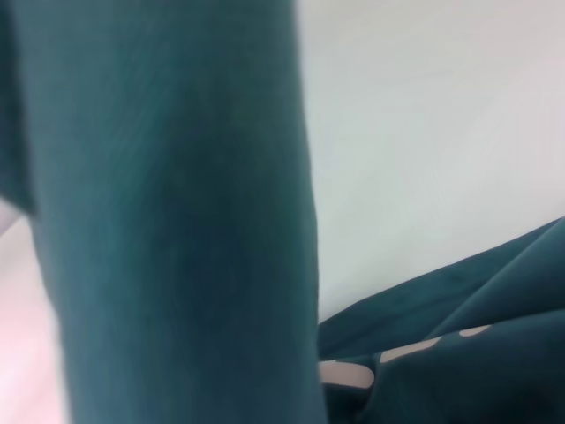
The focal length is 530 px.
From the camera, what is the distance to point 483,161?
335mm

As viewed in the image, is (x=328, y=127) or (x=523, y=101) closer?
(x=523, y=101)

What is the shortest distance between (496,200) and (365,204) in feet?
0.287

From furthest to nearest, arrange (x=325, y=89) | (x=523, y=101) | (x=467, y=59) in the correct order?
1. (x=325, y=89)
2. (x=467, y=59)
3. (x=523, y=101)

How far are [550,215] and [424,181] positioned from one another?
88mm

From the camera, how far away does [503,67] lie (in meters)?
0.401

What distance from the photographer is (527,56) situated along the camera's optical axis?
39.6cm

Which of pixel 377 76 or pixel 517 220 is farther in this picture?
pixel 377 76

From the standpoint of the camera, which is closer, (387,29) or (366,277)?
(366,277)

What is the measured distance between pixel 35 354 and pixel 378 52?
0.414 metres

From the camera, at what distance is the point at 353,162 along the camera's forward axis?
410mm

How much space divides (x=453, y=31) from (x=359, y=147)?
158 millimetres

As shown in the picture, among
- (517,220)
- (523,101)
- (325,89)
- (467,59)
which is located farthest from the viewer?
(325,89)

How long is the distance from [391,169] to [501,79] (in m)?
0.105

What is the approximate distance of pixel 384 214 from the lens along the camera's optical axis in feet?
1.134

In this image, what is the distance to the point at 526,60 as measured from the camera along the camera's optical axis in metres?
0.391

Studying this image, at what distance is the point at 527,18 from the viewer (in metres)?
0.434

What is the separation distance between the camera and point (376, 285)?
0.993 feet

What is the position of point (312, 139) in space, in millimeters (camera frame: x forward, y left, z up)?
(471, -22, 66)

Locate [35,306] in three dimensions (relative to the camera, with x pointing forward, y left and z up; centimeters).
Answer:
(51.2, 23.9, -8.7)

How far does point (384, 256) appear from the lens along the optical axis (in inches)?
12.48

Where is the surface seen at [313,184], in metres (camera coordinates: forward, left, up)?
(0.416, -0.020, 0.023)

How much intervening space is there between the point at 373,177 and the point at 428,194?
0.054m
